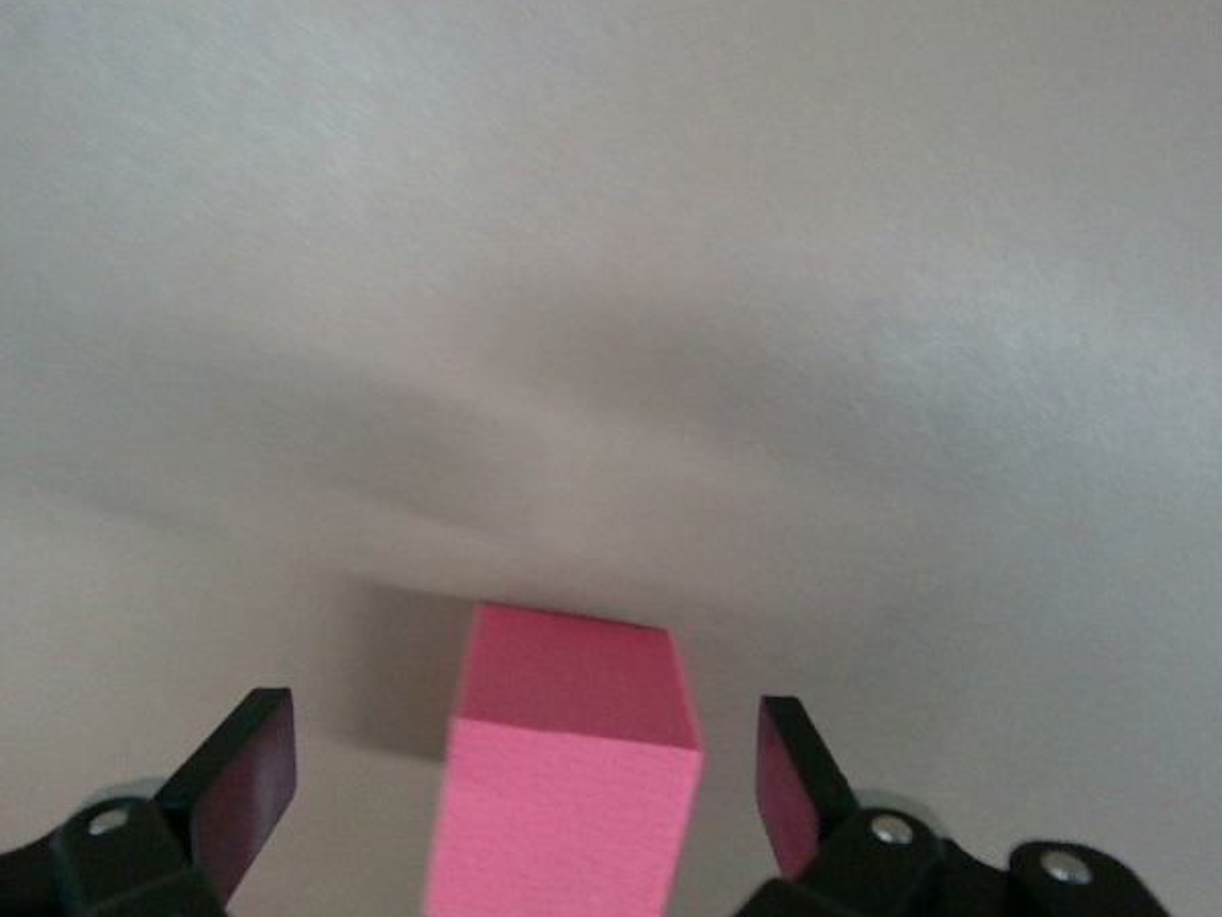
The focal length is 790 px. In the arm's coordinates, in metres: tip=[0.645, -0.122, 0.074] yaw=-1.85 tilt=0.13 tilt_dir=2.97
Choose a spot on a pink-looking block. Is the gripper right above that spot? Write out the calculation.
Pink-looking block: pixel (573, 769)
Where the gripper would land: (538, 586)
Error right in the picture ≈ 0.010 m
Error up in the picture ≈ -0.023 m
Picture right, in the arm's axes = (cos(yaw), sin(yaw)) = (cos(-1.85), sin(-1.85)) = (-0.276, -0.961)
Picture up, in the arm's axes = (-sin(yaw), cos(yaw)) = (0.961, -0.276)
Move = error right * picture right + error up * picture up = 0.010 * (-0.276, -0.961) + (-0.023) * (0.961, -0.276) = (-0.025, -0.003) m
Target = tip + move = (0.645, -0.122) + (-0.025, -0.003) = (0.620, -0.125) m
Length of the move = sqrt((-0.025)^2 + (-0.003)^2) = 0.025 m
Lined up (within 0.02 m)? 0.025 >= 0.02, so no
